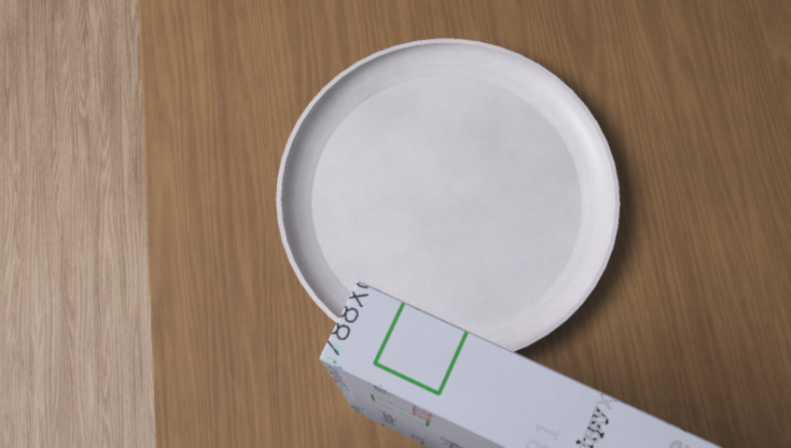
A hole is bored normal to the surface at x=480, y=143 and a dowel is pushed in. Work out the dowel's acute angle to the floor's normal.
0°
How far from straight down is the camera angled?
17°
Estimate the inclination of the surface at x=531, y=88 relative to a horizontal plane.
24°
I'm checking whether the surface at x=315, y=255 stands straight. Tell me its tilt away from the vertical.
70°
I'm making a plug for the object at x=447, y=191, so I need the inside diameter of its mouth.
24 centimeters
